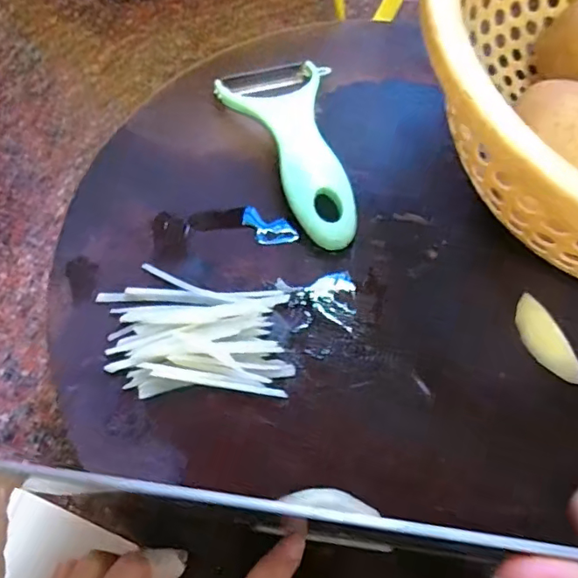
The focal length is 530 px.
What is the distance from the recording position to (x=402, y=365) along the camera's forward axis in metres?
0.243

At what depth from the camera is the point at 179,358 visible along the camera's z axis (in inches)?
9.14

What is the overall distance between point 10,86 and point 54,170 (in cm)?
7.9

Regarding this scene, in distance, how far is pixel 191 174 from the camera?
0.937ft

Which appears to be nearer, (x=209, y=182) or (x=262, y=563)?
(x=262, y=563)

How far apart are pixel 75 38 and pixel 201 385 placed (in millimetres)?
292

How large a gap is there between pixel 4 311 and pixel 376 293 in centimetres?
20.2

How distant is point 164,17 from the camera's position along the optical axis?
0.396m

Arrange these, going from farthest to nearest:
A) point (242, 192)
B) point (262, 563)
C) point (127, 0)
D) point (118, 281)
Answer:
1. point (127, 0)
2. point (242, 192)
3. point (118, 281)
4. point (262, 563)

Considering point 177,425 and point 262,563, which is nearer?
point 262,563

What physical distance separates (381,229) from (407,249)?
0.017 m

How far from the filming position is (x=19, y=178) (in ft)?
1.082

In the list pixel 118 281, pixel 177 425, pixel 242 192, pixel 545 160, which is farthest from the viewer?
pixel 242 192

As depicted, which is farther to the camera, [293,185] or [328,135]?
[328,135]

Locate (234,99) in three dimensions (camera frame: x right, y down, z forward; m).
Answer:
(-0.030, -0.104, 0.294)

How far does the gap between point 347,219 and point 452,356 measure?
0.083 m

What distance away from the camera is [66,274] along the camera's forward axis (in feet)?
0.834

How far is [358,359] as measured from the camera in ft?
0.799

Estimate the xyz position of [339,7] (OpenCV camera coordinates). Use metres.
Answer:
(0.033, -0.181, 0.346)

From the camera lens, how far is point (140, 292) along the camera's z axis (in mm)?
250

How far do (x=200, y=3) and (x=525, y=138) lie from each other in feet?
1.036

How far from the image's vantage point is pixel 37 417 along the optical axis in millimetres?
268

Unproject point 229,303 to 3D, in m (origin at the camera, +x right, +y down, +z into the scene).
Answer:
(-0.028, 0.007, 0.247)
